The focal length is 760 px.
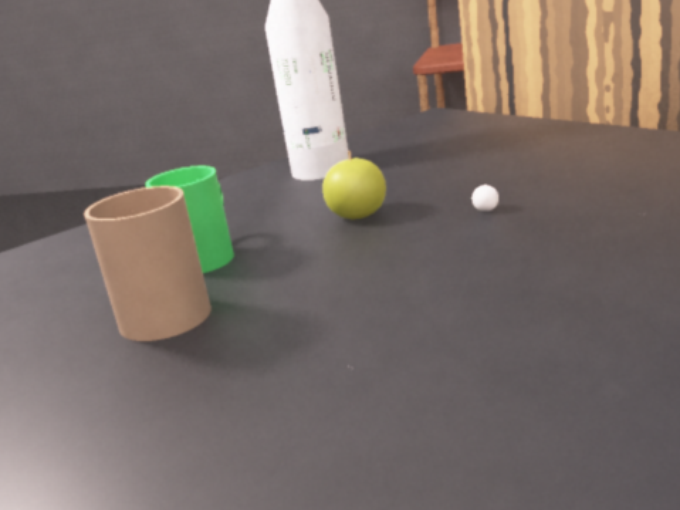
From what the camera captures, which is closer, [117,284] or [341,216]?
[117,284]

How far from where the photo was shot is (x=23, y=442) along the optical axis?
19.32 inches

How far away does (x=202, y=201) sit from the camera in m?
0.698

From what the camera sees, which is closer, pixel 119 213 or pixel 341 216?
pixel 119 213

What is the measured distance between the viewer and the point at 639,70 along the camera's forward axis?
3.334 ft

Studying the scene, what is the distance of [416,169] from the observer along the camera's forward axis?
36.42 inches

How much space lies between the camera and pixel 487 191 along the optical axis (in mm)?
744

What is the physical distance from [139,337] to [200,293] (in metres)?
0.060

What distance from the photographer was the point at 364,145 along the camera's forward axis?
1.071 meters

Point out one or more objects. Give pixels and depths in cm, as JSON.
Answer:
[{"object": "bottle", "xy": [303, 63], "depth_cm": 89.9}, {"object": "mug", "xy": [149, 262], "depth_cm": 57.8}]

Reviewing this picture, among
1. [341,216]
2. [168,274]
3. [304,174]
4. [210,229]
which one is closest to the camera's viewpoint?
[168,274]

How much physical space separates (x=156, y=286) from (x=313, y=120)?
40.3 centimetres

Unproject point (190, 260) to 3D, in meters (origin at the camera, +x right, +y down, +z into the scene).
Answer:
(-0.120, 0.005, 0.604)

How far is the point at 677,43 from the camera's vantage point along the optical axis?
96.3 cm

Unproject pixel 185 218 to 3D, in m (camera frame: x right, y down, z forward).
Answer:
(-0.123, -0.029, 0.598)

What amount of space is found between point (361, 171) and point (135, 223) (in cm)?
27.0

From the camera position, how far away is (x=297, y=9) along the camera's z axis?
883mm

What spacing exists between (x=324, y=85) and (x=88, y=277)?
363mm
